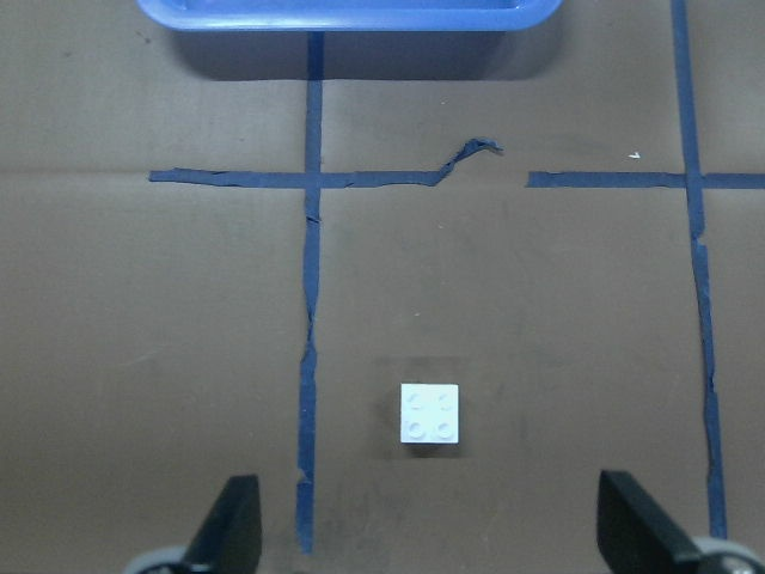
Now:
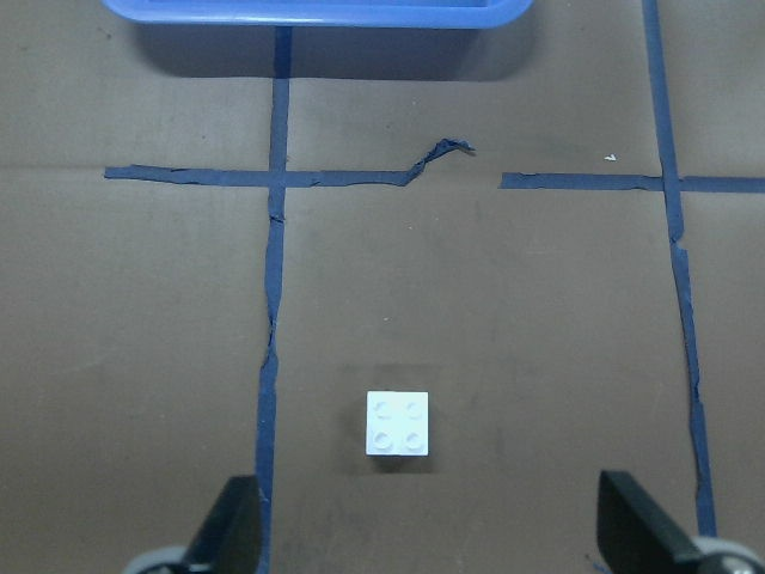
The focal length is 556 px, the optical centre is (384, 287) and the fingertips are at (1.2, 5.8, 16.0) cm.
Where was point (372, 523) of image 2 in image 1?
[405, 503]
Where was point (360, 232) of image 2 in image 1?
[392, 231]
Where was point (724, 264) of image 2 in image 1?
[743, 260]
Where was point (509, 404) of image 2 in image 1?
[534, 395]
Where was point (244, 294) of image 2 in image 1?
[284, 292]
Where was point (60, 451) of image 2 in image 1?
[119, 438]
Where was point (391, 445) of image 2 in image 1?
[424, 434]
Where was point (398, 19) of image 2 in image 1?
[427, 22]
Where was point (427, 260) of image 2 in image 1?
[456, 257]
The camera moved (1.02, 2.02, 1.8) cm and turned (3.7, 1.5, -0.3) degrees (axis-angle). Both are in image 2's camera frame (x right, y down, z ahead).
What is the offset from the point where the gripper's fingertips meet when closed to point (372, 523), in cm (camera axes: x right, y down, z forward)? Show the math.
Same point in image 1: (405, 503)
Lens distortion: small
With the camera's turn undone = (405, 503) rotated by (-3.7, -1.5, 0.3) degrees = (390, 545)
Shift in y = 545 - 523 = 22 px
Pixels from centre = 545 - 287 = 258 px
Depth = (focal length * move down - pixels from centre * move ahead) / shift = (556 * 2.02 - 258 * 1.8) / 22 = (1123.12 - 464.4) / 22 = 658.72 / 22 = 29.9 cm
Right of the camera = (x - centre x) * depth / focal length = (372 - 384) * 29.9 / 556 = -0.6 cm
Down from the camera = (y - centre y) * depth / focal length = (523 - 287) * 29.9 / 556 = 12.7 cm
Offset = (right, down, depth) - fingertips = (-0.6, 12.7, 29.9) - (1.2, 5.8, 16.0) = (-1.8, 6.9, 13.9) cm
Would the fingertips close on that exact spot? no
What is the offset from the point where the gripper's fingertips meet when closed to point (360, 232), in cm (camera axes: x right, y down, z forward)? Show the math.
Same point in image 1: (392, 231)
Lens distortion: small
With the camera's turn undone = (392, 231) rotated by (-3.7, -1.5, 0.3) degrees = (378, 267)
Shift in y = 267 - 232 = 35 px
Pixels from centre = 267 - 287 = -20 px
Depth = (focal length * move down - pixels from centre * move ahead) / shift = (556 * 2.02 - (-20) * 1.8) / 35 = (1123.12 - (-36)) / 35 = 1159.12 / 35 = 33.1 cm
Right of the camera = (x - centre x) * depth / focal length = (360 - 384) * 33.1 / 556 = -1.4 cm
Down from the camera = (y - centre y) * depth / focal length = (232 - 287) * 33.1 / 556 = -3.3 cm
Offset = (right, down, depth) - fingertips = (-1.4, -3.3, 33.1) - (1.2, 5.8, 16.0) = (-2.6, -9.1, 17.1) cm
Would the fingertips close on that exact spot? no
